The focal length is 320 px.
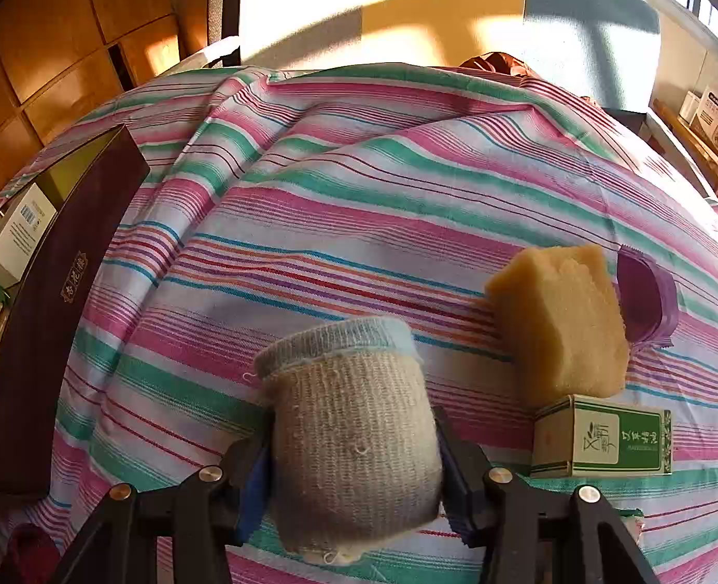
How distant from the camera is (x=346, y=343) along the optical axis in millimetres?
97

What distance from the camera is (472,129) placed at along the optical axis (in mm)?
212

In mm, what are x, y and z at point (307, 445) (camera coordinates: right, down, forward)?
(-15, 43, 82)

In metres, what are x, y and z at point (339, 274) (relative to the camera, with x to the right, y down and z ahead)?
(-0.009, -0.008, 0.153)

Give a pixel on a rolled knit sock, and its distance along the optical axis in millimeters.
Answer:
(354, 433), 81 millimeters

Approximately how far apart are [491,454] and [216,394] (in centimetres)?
11.8

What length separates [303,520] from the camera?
72 millimetres

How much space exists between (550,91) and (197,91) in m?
0.426

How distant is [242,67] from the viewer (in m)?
0.335

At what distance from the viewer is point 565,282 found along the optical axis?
11.4 cm

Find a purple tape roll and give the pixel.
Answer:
[647,298]

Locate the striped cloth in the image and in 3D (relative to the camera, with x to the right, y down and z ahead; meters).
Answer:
(362, 199), at (0.002, -0.054, 0.182)

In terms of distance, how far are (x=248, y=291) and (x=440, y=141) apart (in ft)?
0.544

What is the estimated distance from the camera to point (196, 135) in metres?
0.209

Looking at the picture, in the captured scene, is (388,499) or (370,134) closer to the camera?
(388,499)

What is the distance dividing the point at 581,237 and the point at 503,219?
0.062 m

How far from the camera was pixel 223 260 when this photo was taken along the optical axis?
158mm

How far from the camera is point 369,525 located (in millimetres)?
69
